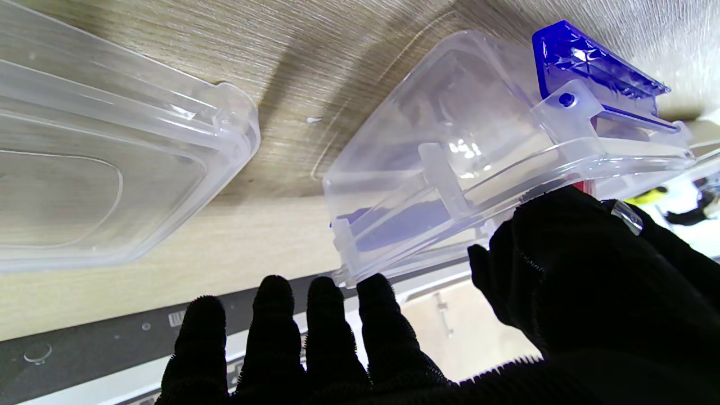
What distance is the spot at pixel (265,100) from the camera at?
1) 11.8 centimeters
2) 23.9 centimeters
1
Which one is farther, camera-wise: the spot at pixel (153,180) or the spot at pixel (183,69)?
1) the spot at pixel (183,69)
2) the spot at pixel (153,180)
2
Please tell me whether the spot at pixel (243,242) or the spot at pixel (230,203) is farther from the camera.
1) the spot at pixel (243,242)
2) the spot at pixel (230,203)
1
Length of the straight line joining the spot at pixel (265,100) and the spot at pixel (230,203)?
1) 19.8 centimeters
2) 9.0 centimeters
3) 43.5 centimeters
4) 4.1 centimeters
2
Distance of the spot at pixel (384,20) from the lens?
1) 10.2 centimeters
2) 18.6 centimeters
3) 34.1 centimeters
1
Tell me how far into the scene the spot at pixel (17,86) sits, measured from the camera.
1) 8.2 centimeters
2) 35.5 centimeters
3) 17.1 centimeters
1
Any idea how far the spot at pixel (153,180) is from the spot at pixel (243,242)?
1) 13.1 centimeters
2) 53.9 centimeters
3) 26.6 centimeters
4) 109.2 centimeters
1
